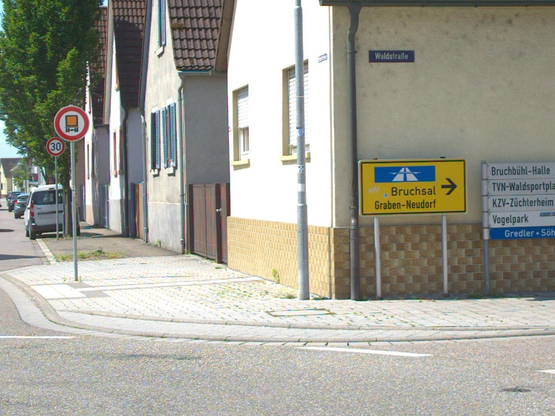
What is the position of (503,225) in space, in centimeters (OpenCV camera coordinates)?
(289, 23, 1771)

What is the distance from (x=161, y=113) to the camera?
37516mm

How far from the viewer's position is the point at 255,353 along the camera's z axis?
12927 millimetres

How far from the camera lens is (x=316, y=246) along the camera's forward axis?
1751 cm

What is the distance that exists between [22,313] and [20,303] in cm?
167

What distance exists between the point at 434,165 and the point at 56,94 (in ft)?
94.2

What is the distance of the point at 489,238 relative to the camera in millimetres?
17609

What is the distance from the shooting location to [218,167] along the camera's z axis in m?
30.9

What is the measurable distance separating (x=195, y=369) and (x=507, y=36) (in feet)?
26.5

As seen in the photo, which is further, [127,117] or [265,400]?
[127,117]

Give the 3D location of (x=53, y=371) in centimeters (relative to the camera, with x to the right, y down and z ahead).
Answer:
(-186, 135, 1145)

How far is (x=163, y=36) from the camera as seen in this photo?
37.1 m

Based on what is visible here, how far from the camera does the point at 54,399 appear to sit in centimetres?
952

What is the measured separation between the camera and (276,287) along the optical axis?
2032 centimetres

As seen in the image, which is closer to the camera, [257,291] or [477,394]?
[477,394]

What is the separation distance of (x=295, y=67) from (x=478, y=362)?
9321 mm

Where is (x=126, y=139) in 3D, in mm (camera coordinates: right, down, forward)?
(-5363, -2415, 48972)

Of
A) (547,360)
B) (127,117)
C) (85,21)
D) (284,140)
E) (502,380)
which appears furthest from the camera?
(127,117)

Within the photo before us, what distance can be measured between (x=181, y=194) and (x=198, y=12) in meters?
4.56

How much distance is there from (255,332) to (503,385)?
4.97 m

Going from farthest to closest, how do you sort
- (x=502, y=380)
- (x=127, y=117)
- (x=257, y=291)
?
(x=127, y=117) → (x=257, y=291) → (x=502, y=380)

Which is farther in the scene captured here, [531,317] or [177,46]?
[177,46]

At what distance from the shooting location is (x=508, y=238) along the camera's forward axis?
57.9ft
